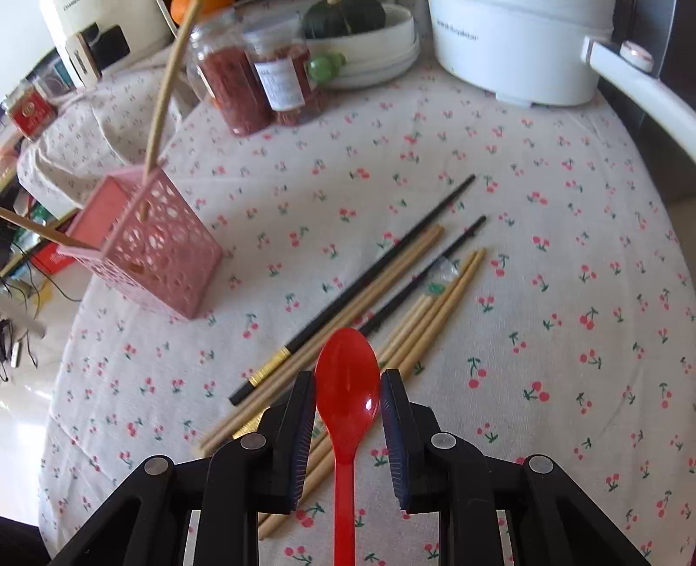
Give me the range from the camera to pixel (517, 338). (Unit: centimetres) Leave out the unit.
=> 18.0
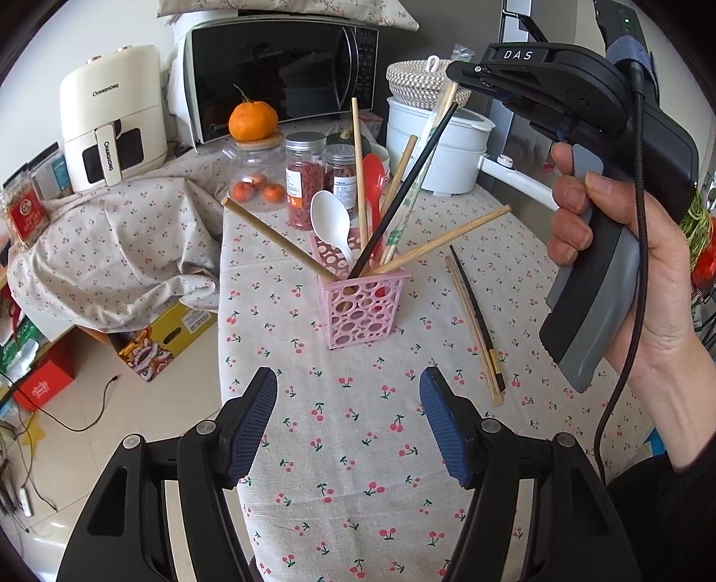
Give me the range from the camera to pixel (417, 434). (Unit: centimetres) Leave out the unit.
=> 23.1
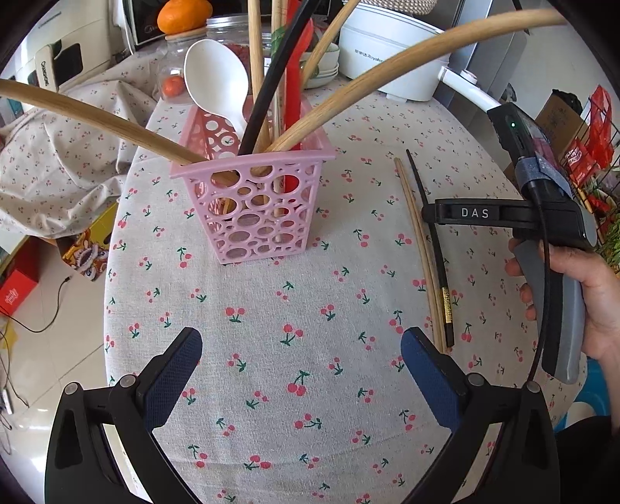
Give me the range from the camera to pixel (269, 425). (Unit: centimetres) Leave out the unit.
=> 12.9
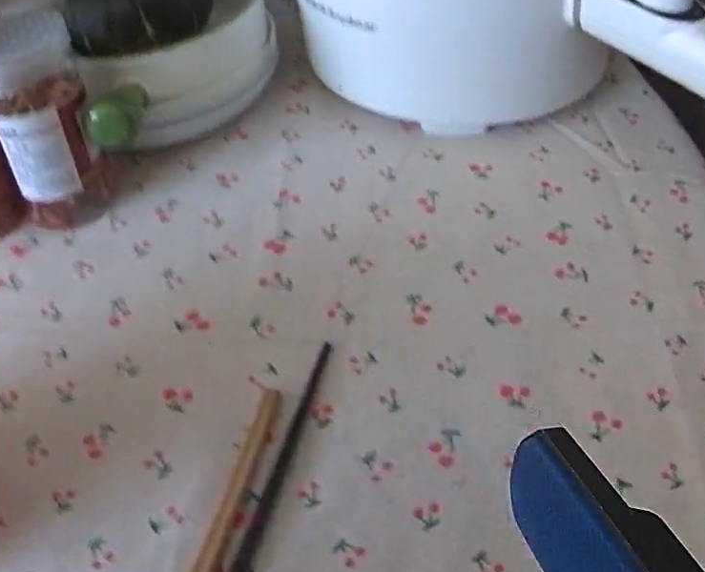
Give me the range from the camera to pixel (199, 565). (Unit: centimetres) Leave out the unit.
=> 25.3
